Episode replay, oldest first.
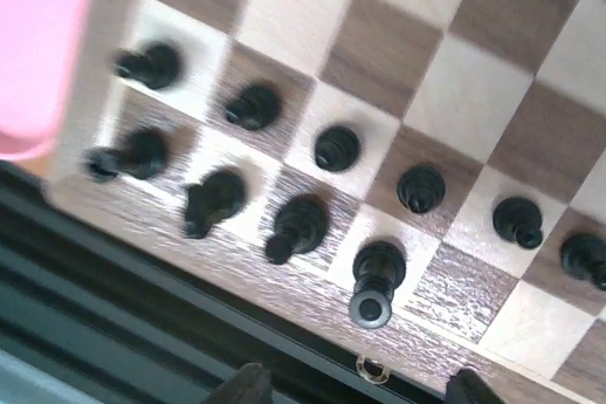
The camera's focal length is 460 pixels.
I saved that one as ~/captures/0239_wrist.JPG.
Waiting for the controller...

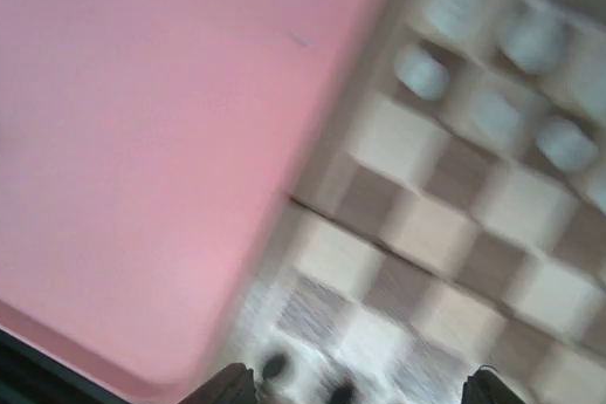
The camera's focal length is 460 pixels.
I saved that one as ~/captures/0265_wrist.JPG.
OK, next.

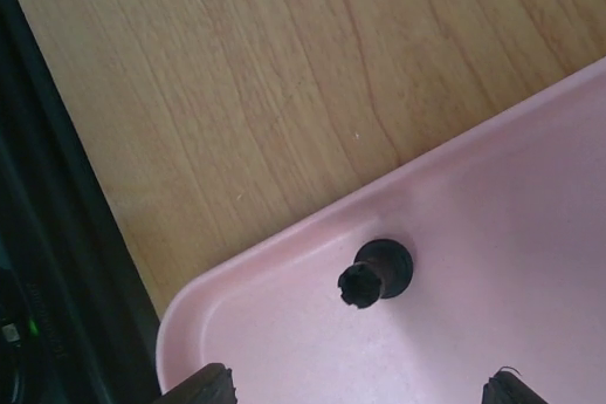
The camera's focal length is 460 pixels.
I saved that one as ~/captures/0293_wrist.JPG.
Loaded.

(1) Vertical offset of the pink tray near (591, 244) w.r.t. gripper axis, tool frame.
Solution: up 1.7 centimeters
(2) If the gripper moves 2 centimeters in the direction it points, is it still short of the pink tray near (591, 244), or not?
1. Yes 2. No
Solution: 1
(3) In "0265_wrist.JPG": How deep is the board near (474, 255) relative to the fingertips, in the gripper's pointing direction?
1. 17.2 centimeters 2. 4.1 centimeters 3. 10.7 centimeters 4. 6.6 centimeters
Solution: 3
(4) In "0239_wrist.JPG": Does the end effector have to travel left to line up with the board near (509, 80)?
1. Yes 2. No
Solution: 2
